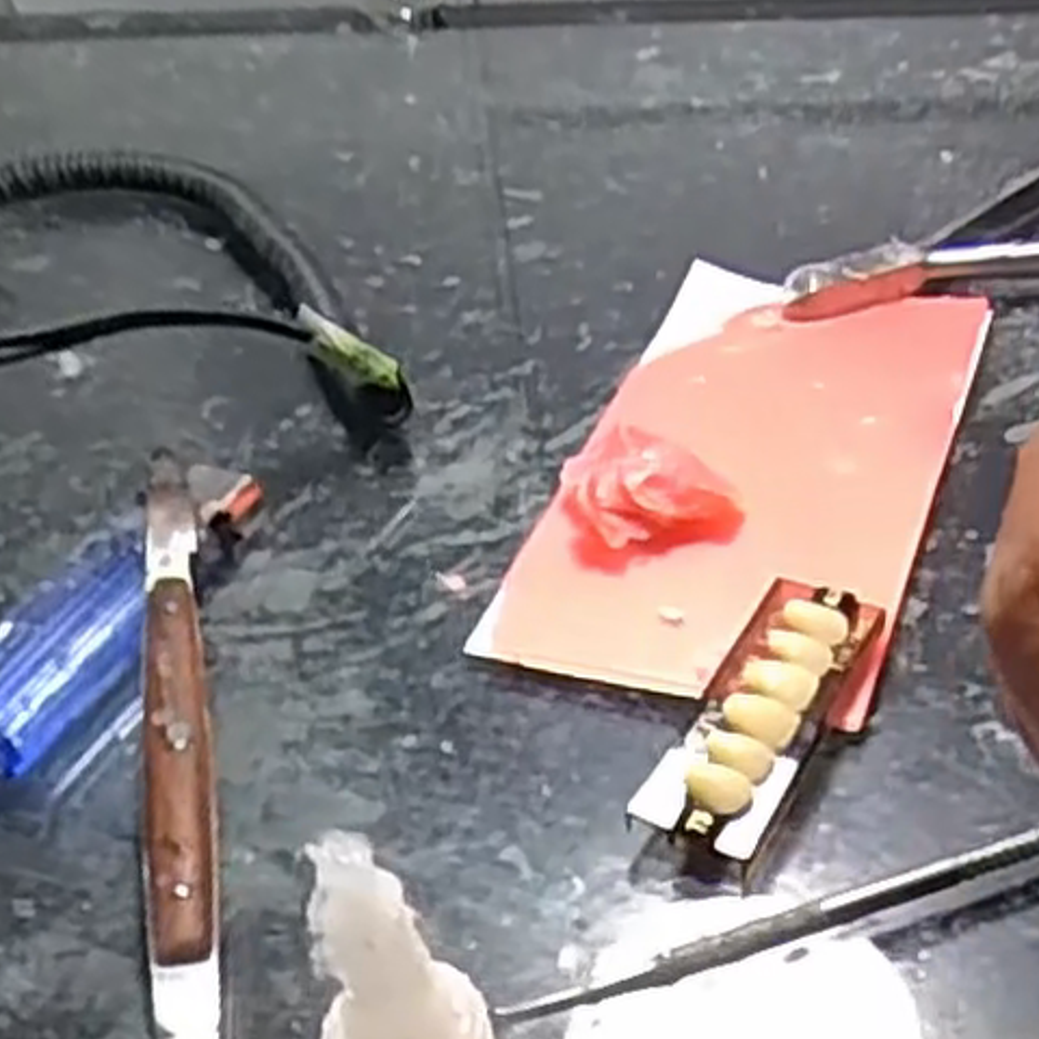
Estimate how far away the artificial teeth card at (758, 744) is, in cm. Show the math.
Edge pixels: (849, 592), (679, 847)
Actual size ≈ 5.3 cm
Apparent size = √((849 − 679)² + (847 − 592)²) = 306 px
Focal length ≈ 1460 px
Depth = focal length × actual size ÷ apparent size = 1460 × 5.3 ÷ 306 = 25.3 cm
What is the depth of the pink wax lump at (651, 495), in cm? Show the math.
Edge pixels: (557, 499), (738, 499)
Actual size ≈ 3.7 cm
Apparent size = 738 − 557 = 181 px
Depth = focal length × actual size ÷ apparent size = 1460 × 3.7 ÷ 181 = 29.8 cm
